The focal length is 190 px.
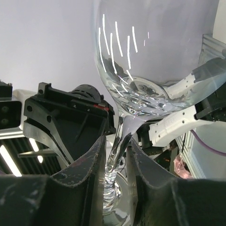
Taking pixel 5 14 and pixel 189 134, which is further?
pixel 189 134

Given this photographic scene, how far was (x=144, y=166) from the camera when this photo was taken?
85mm

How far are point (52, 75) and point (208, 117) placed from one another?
0.52 meters

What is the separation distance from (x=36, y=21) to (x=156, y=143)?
50.8 cm

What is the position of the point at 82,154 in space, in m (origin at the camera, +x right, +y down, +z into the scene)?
(-0.030, 0.041, 0.183)

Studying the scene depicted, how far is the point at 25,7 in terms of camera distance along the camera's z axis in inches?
21.54

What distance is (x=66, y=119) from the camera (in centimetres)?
22.7

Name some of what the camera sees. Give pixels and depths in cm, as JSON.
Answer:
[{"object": "stem", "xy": [118, 146], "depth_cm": 13.0}]

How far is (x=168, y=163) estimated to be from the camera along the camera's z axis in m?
3.22

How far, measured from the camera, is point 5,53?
24.30 inches

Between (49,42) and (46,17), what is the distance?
7.2cm

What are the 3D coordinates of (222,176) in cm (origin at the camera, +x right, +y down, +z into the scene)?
(35.8, 20.9, 58.0)

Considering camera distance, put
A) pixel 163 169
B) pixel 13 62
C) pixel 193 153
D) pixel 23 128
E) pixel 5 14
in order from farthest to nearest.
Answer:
pixel 193 153
pixel 13 62
pixel 5 14
pixel 23 128
pixel 163 169

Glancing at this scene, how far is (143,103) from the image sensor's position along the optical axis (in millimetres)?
108

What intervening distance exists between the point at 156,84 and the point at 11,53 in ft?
2.13

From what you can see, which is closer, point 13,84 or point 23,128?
point 23,128

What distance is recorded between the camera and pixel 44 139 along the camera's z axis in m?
0.22

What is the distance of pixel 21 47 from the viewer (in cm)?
60.8
